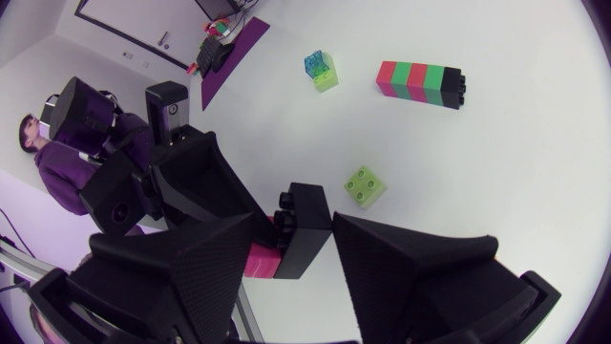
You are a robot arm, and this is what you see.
### Checking: how far is pixel (436, 224) from pixel (448, 123), in inches? Round it.
4 inches

### distance from camera to pixel (242, 165), in inches? Round it.
16 inches

### does pixel (424, 209) sit further than 3 inches away from the lens
(yes/no)
Yes

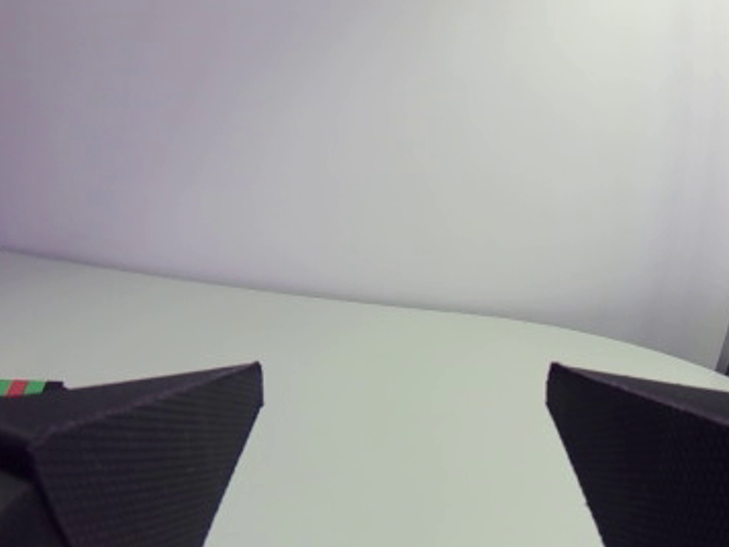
### Checking: how far is pixel (632, 396) from pixel (186, 460), in inches? Round it.
3 inches

### distance from camera to pixel (632, 164), in inches? Round it.
28 inches

### does pixel (423, 17) sit further than 64 inches away from the lens
(yes/no)
No

